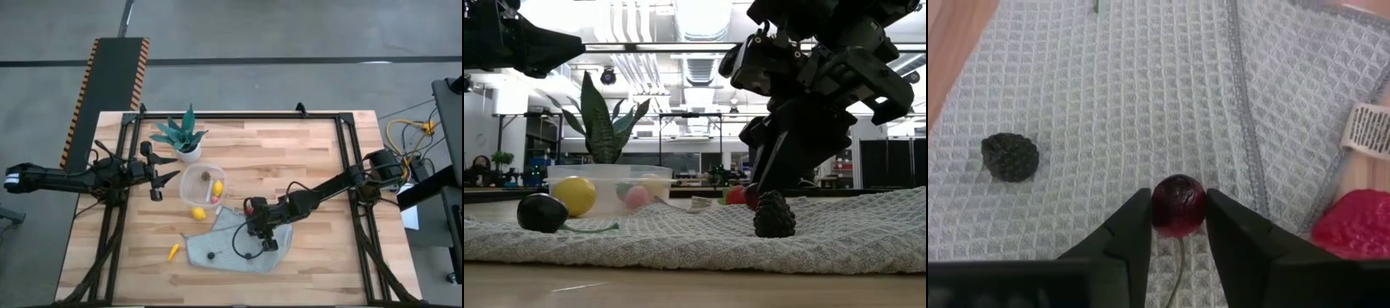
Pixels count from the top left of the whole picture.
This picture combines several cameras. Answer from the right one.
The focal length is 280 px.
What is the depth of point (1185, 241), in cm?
11.4
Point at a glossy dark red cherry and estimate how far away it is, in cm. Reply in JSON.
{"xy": [1178, 205], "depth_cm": 9.8}
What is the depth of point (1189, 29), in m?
0.150
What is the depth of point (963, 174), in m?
0.131
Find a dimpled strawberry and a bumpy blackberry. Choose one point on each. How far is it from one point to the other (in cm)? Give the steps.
Dimpled strawberry: at (1371, 224), depth ~ 9.6 cm
Bumpy blackberry: at (1010, 157), depth ~ 12.1 cm
Difference across the image ~ 14.1 cm
Depth difference = 12.1 - 9.6 = 2.5 cm
Total distance = sqrt(difference across the image**2 + depth difference**2) = sqrt(14.1**2 + 2.5**2) = 14.3 cm
